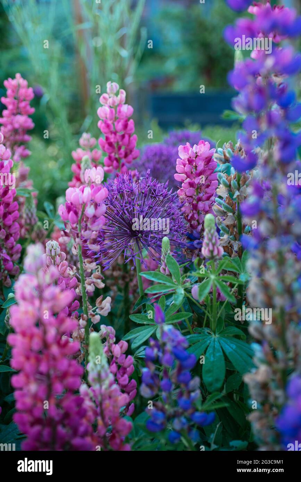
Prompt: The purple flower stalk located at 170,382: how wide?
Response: Approximately 0.067 meters.

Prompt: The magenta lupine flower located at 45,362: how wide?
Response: Approximately 0.066 meters.

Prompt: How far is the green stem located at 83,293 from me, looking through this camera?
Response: Approximately 0.953 meters.

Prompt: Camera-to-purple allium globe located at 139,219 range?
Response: Approximately 1.048 meters.

